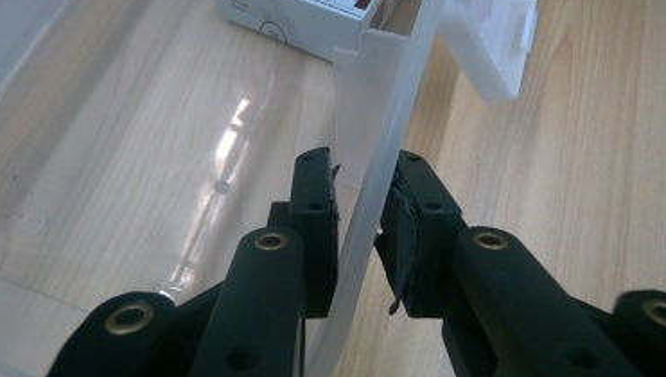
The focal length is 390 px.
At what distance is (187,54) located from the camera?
0.22 metres

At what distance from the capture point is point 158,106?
205mm

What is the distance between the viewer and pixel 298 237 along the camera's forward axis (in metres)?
0.08

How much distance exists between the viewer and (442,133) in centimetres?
19.6

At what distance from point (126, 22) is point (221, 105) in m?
0.09

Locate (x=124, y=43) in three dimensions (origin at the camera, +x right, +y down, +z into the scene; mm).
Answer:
(-119, -82, 220)

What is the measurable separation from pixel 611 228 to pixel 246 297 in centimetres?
18.1

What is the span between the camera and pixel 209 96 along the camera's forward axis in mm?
206

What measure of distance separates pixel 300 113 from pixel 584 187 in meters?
0.14

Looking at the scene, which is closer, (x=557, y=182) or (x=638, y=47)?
(x=557, y=182)

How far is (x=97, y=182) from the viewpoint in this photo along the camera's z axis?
0.19 metres

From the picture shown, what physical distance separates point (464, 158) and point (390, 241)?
11.0 cm

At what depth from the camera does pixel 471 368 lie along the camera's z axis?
0.07 meters

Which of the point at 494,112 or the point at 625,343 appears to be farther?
the point at 494,112

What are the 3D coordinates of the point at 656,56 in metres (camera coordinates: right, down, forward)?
(0.174, -0.071, 0.210)

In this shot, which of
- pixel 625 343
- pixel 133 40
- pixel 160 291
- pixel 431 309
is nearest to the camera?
pixel 625 343

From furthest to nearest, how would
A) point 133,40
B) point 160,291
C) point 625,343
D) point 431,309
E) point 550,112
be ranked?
1. point 133,40
2. point 550,112
3. point 160,291
4. point 431,309
5. point 625,343

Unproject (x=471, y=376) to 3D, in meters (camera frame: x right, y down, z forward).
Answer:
(0.024, 0.033, 0.068)

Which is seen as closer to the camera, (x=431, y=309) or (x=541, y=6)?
(x=431, y=309)

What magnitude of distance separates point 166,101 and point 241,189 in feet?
0.22

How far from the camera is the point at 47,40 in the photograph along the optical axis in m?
0.22

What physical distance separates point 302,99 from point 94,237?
121 millimetres

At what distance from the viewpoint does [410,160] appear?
10.4 cm
